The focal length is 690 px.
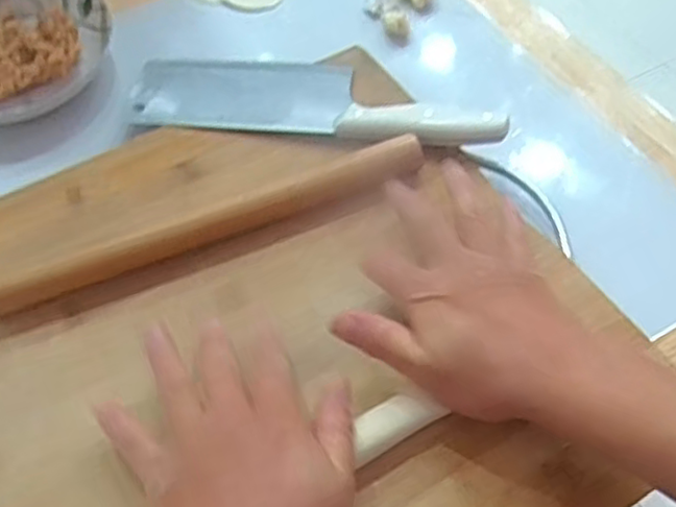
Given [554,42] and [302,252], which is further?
[554,42]

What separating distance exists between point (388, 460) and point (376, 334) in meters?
0.07

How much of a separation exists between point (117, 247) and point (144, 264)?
2.1cm

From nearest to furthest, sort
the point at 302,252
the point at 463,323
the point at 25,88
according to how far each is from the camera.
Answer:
1. the point at 463,323
2. the point at 302,252
3. the point at 25,88

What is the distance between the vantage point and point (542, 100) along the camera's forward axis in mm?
573

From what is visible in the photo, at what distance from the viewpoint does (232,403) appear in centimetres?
35.9

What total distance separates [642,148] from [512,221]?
0.526ft

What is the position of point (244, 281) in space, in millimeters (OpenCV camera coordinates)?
(-61, 18, 447)

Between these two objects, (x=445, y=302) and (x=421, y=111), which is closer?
(x=445, y=302)

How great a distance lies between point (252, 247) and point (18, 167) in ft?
0.72

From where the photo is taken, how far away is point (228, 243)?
1.530 feet

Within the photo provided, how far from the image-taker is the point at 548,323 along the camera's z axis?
0.35 meters

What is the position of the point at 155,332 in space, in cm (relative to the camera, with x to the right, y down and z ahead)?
(-10.3, 4.5, 38.9)

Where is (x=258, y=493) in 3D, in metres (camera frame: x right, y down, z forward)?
(-0.036, 0.108, 0.309)

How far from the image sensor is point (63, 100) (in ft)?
1.88

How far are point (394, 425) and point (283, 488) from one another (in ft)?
0.27

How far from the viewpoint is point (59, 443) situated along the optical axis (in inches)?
15.30

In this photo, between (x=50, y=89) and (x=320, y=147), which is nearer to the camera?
(x=320, y=147)

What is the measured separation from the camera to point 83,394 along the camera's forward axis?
1.320ft

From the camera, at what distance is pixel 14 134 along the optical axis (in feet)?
1.84

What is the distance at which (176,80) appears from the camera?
0.56 m

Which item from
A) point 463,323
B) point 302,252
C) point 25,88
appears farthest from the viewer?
point 25,88

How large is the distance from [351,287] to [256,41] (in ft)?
0.96
